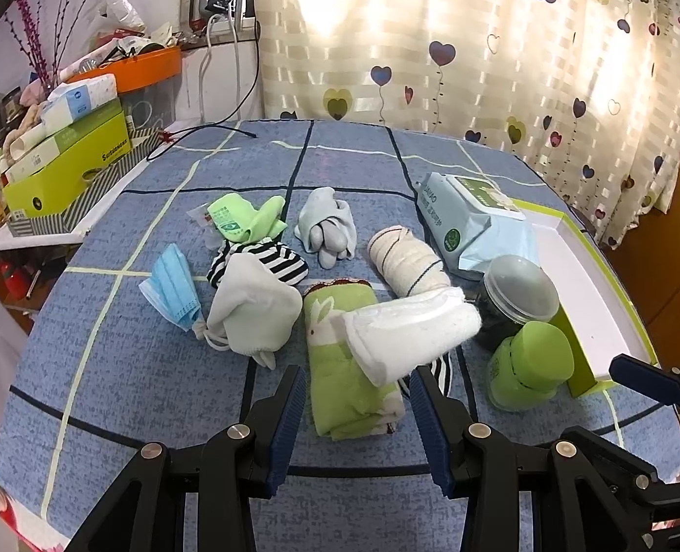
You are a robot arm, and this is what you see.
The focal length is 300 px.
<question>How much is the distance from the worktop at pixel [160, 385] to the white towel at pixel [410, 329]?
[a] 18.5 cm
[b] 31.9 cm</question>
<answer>[a] 18.5 cm</answer>
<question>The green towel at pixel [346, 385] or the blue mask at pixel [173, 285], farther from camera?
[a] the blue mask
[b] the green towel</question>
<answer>[a] the blue mask</answer>
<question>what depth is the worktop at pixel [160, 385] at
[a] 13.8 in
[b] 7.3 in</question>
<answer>[b] 7.3 in</answer>
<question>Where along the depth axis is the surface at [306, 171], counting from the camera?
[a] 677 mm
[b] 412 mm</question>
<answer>[b] 412 mm</answer>
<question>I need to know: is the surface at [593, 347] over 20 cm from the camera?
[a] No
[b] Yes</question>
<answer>[b] Yes</answer>
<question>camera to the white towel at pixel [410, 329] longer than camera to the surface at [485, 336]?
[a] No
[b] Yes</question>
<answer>[a] No</answer>
